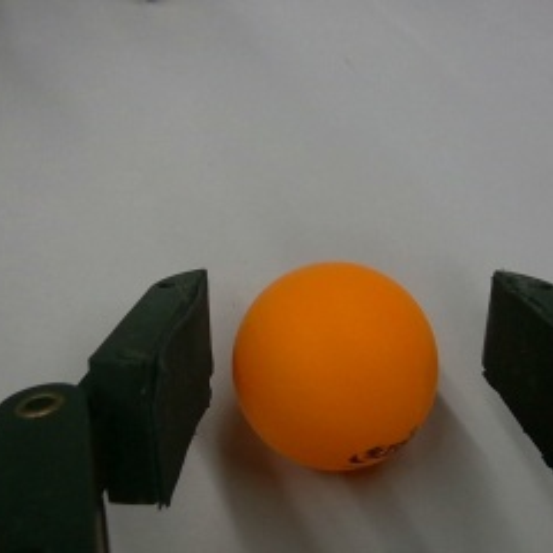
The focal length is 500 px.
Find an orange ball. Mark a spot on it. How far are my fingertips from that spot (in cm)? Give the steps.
Where the fingertips would meet: pixel (347, 304), depth ≈ 11.2 cm
Orange ball: pixel (335, 342), depth ≈ 8.4 cm
Ahead = object depth - fingertip depth = 8.4 - 11.2 = -2.8 cm
Right of the fingertips ≈ -0.4 cm
Down from the fingertips ≈ 0.5 cm
Total distance = sqrt(ahead^2 + right^2 + down^2) = sqrt((-2.8)^2 + (-0.4)^2 + 0.5^2) = 2.9 cm
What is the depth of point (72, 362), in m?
0.117
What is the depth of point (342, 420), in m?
0.083
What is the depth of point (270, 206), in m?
0.145
